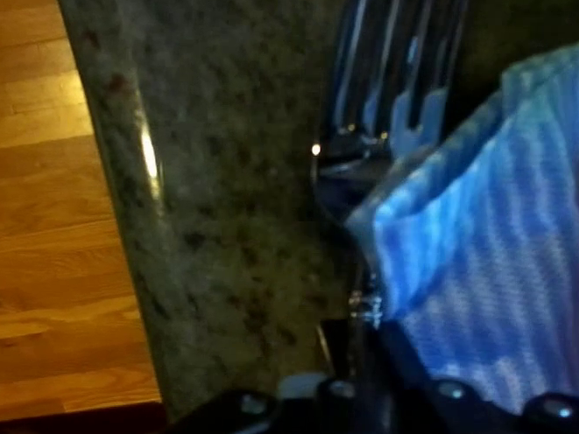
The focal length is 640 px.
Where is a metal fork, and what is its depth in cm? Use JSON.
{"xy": [400, 24], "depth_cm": 15.5}
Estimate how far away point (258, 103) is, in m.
0.16
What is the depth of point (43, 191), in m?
1.16
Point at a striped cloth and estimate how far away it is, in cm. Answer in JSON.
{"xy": [470, 235], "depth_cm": 16.2}
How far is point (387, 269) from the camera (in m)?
0.16
